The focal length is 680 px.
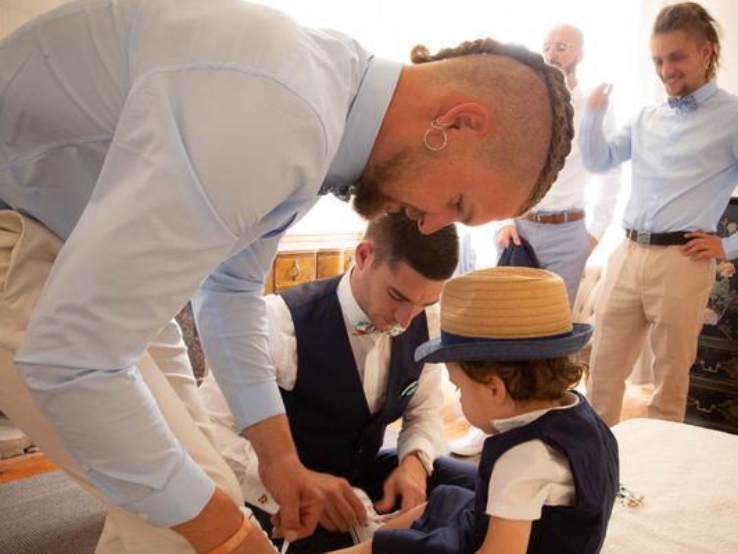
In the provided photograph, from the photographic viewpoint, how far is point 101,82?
845mm

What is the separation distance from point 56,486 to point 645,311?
2368 mm

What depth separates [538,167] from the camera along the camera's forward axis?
0.98 m

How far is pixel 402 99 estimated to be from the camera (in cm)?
93

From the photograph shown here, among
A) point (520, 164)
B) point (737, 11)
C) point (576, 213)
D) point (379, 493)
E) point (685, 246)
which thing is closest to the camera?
point (520, 164)

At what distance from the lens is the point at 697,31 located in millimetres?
2513

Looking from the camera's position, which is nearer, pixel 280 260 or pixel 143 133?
pixel 143 133

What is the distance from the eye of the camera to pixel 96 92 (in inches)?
33.4

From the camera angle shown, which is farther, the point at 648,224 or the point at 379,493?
the point at 648,224

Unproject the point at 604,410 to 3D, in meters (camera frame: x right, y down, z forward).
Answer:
(1.03, 0.58, 2.92)

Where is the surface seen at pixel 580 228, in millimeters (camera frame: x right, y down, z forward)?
(1016, -233, 3220)

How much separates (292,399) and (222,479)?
564 millimetres

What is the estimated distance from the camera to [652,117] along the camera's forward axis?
2.87 metres

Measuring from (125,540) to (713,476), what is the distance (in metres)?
1.29

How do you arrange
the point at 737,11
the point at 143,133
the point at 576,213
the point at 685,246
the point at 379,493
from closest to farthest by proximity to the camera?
the point at 143,133, the point at 379,493, the point at 685,246, the point at 576,213, the point at 737,11

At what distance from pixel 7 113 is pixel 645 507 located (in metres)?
1.36

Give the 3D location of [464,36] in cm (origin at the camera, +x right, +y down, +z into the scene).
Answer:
(62, -156, 443)

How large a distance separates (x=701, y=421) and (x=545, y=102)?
298cm

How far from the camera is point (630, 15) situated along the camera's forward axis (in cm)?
414

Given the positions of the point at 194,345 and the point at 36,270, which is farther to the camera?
the point at 194,345

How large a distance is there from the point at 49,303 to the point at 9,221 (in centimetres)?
33

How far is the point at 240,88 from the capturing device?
0.73m

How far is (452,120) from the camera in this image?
90cm
